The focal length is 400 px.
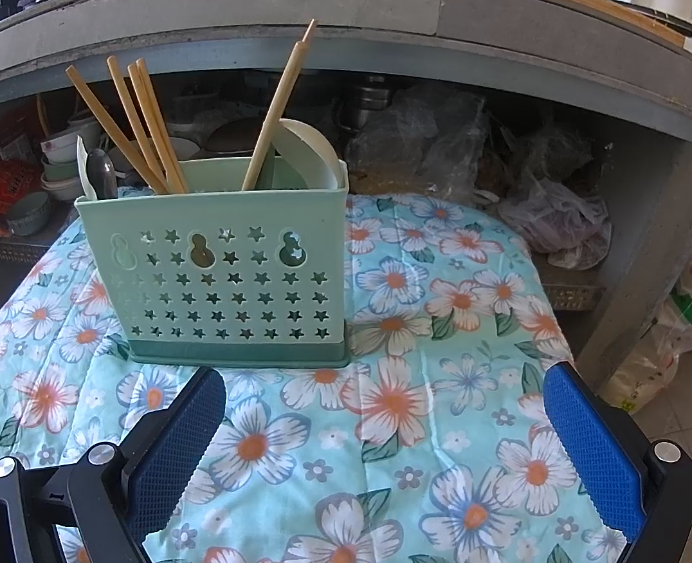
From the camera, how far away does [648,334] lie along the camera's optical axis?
25.31 inches

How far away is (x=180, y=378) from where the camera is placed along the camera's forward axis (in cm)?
27.1

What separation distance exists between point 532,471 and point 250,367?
0.701ft

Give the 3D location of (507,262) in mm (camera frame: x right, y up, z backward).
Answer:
(173, 20, -400)

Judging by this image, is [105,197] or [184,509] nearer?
[184,509]

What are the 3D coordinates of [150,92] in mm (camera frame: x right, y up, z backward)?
(-144, 132, -236)

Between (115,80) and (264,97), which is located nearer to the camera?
(115,80)

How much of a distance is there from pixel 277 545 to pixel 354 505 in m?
0.053

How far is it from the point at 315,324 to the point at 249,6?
27.8cm

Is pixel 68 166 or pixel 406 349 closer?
pixel 406 349

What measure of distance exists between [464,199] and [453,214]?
12.6 cm

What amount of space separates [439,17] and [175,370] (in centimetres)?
36.0

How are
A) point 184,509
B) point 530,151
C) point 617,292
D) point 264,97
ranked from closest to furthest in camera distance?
point 184,509 < point 617,292 < point 530,151 < point 264,97

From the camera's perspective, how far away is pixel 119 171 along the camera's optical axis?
1.927 ft

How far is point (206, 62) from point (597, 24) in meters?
0.398

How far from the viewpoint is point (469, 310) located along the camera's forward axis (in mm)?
330

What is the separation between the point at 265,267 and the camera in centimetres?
24.1

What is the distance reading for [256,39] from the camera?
0.332 metres

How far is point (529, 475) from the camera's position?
0.225 metres

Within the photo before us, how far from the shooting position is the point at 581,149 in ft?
1.802

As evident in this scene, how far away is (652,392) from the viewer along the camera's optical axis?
680 mm

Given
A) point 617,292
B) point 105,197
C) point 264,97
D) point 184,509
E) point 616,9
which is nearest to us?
point 184,509

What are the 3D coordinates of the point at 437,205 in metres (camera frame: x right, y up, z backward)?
(0.114, 0.095, -0.477)
